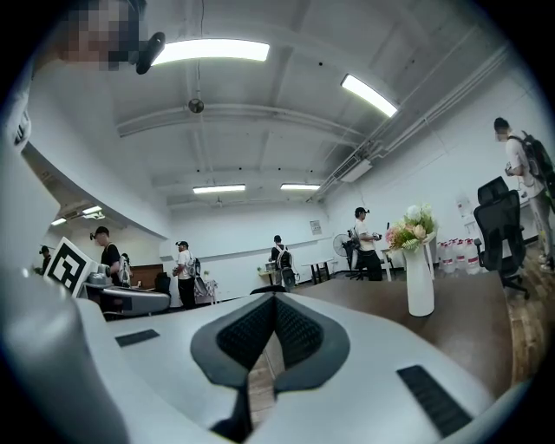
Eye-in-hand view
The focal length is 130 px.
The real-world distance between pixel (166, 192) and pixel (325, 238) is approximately 5.3 m.
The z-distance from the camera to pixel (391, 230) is 0.3 m.
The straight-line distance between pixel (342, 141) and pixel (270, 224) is 3.1 m.
